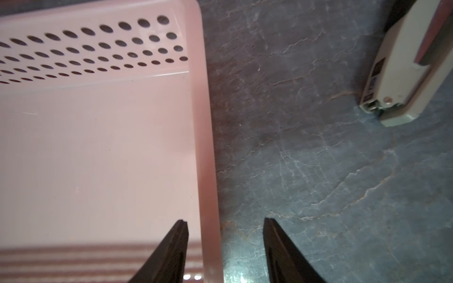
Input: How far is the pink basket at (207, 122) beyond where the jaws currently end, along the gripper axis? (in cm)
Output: 2.5
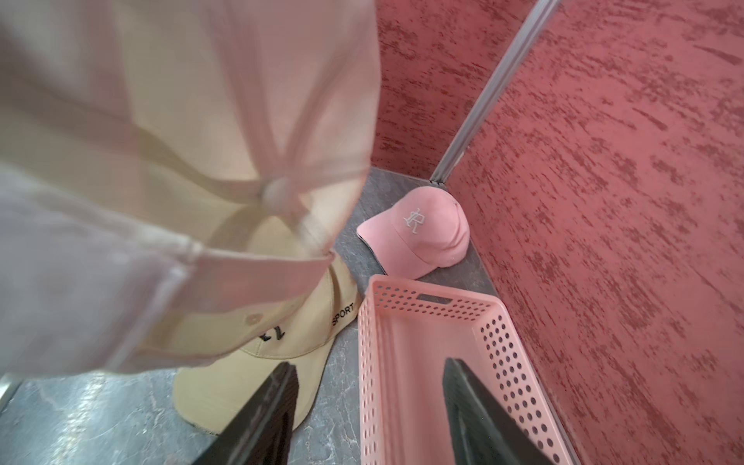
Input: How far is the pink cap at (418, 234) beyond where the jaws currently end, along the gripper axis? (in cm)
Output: 40.4
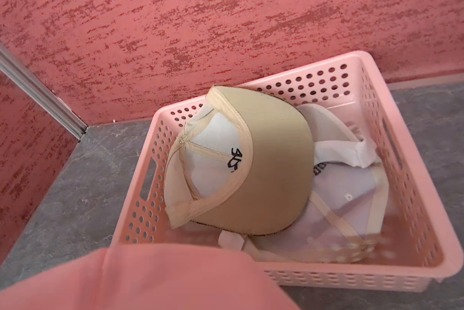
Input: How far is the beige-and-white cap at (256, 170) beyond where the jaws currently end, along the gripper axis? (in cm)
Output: 22.5
